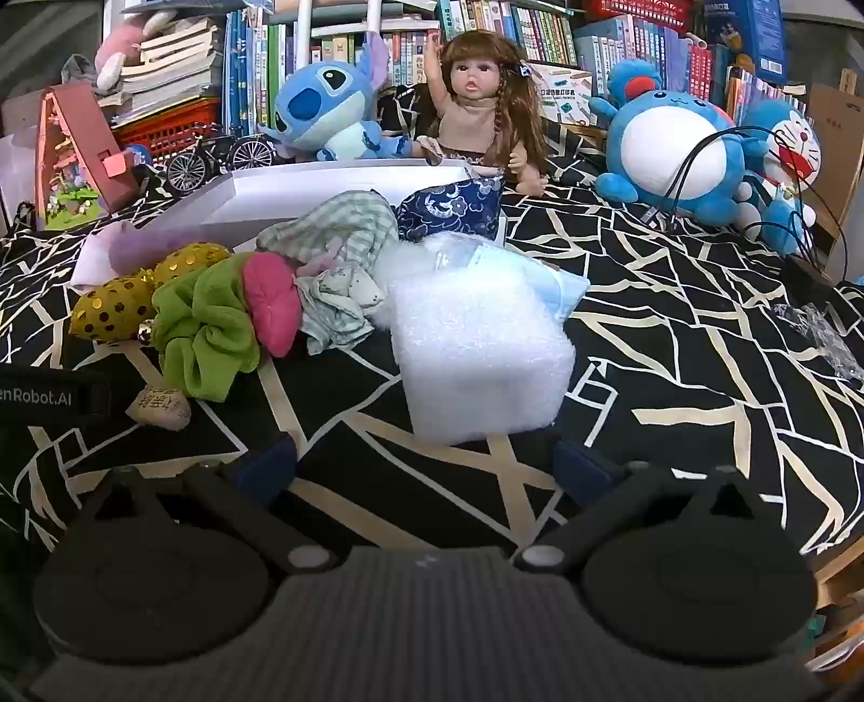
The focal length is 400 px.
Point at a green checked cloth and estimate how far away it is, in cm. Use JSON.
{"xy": [346, 233], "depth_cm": 20.1}
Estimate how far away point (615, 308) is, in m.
0.247
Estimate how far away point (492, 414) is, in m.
0.152
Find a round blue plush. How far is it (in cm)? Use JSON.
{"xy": [670, 146], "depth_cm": 39.1}
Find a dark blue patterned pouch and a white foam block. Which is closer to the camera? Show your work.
Dark blue patterned pouch: pixel (449, 211), depth ~ 23.3 cm
White foam block: pixel (481, 368), depth ~ 13.8 cm
Comparison: 13.8 < 23.3
Answer: white foam block
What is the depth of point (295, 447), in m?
0.138
